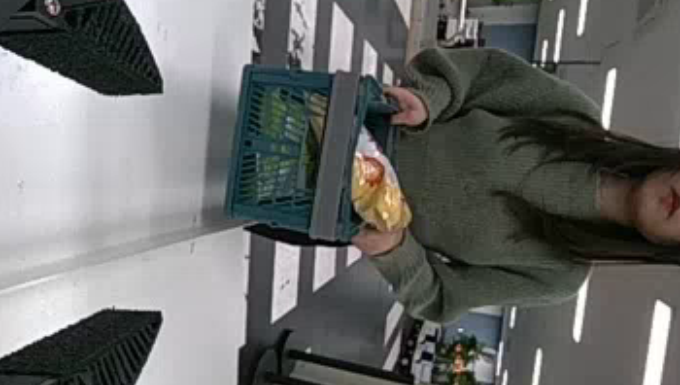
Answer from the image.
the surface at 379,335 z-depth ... 6.58 m
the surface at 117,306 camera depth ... 0.46 m
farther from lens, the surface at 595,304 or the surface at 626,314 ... The surface at 595,304
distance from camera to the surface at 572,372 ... 5.84 m
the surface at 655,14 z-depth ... 4.52 m
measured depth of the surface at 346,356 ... 4.65 m
